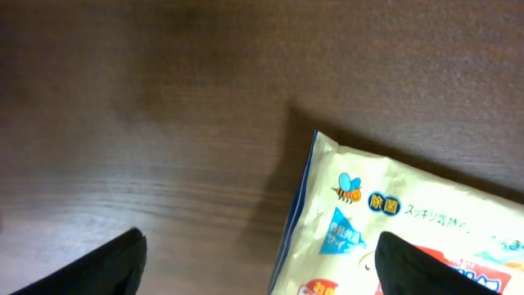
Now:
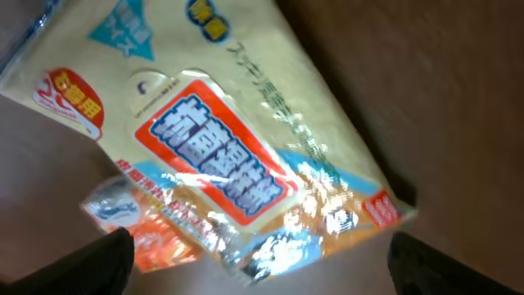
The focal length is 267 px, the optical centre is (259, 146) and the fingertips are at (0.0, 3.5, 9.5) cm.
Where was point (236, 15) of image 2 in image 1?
[396, 190]
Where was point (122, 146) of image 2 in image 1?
out of view
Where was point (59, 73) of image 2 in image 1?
[314, 284]
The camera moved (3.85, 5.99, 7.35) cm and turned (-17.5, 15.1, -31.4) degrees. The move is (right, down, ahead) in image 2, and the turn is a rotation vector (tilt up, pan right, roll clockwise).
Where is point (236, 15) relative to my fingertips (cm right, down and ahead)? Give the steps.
Same point in image 1: (396, 190)
Lens distortion: small
Corrected for the turn = (396, 190) rotated by (17.5, -15.1, 31.4) degrees = (299, 151)
Parallax in y = 151 - 15 = 136 px
Pixels from centre = 151 - 146 = 5 px
Depth = (focal length * move down - pixels from centre * move ahead) / parallax = (267 * 5.99 - 5 * 7.35) / 136 = (1599.33 - 36.75) / 136 = 1562.58 / 136 = 11.5 cm
Right of the camera = (x - centre x) * depth / focal length = (236 - 259) * 11.5 / 267 = -1.0 cm
Down from the camera = (y - centre y) * depth / focal length = (15 - 146) * 11.5 / 267 = -5.6 cm
Offset = (right, down, depth) - fingertips = (-1.0, -5.6, 11.5) - (0.0, 3.5, 9.5) = (-1.0, -9.1, 2.0) cm
Would closing now pinch that exact spot? no
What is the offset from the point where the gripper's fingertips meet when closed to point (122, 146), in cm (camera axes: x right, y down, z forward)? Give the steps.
Same point in image 1: out of view, so can't triangulate
Depth ~ 12.8 cm
Right of the camera = (x - centre x) * depth / focal length = (122 - 259) * 12.8 / 267 = -6.6 cm
Down from the camera = (y - centre y) * depth / focal length = (146 - 146) * 12.8 / 267 = 0.0 cm
Offset = (right, down, depth) - fingertips = (-6.6, 0.0, 12.8) - (0.0, 3.5, 9.5) = (-6.6, -3.5, 3.3) cm
Would closing now pinch that exact spot? no
